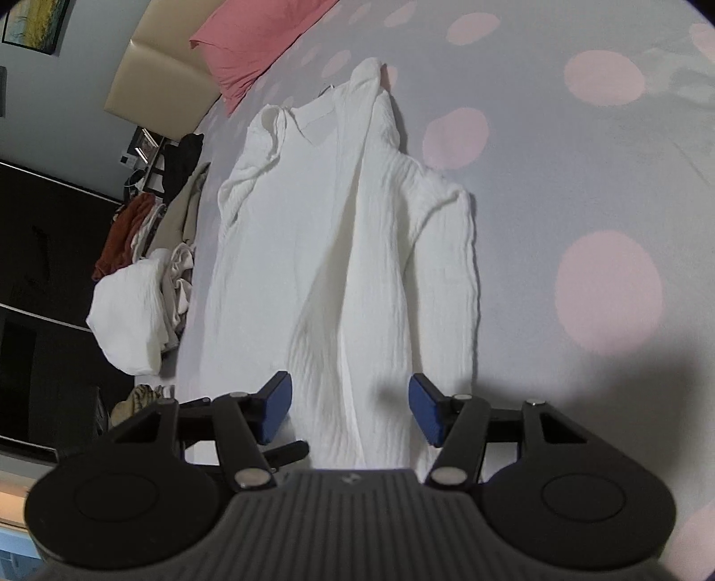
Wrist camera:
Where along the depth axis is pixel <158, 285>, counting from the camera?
621 mm
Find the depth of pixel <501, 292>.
206 mm
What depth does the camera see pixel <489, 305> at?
210 mm
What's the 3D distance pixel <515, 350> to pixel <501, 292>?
40 mm
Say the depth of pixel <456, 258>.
236 mm
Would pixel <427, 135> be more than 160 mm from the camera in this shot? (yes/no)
yes
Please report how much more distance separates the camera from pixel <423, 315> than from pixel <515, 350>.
53 mm
